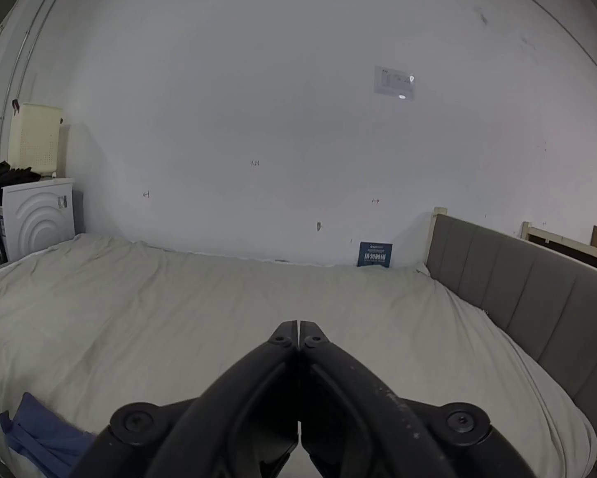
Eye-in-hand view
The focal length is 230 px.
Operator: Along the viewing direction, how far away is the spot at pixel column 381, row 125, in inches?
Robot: 40.3 in
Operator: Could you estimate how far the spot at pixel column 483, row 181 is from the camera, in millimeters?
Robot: 1063 mm
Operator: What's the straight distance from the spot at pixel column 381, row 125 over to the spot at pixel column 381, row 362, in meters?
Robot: 1.031 m
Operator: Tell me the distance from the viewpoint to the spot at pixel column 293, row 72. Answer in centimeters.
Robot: 96.3 cm
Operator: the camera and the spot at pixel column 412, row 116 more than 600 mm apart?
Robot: yes
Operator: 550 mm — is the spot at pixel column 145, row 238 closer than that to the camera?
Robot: no
